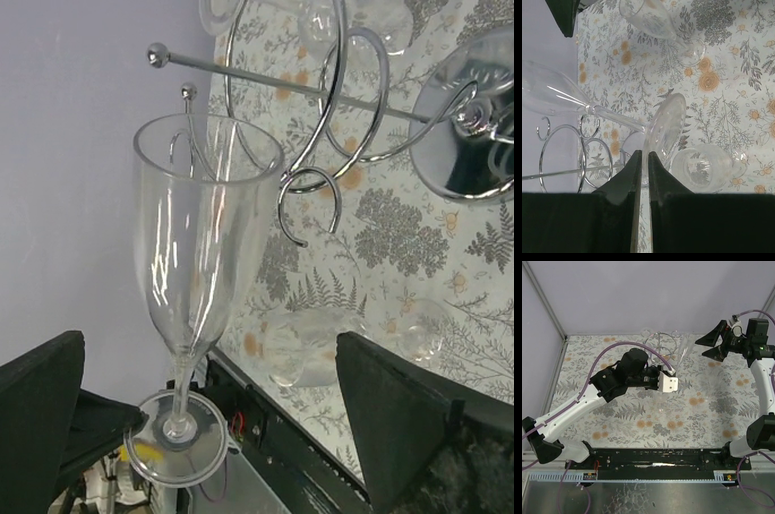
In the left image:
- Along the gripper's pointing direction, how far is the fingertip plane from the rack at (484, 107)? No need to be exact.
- approximately 10 inches
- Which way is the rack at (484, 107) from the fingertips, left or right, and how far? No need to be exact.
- right by 9 inches
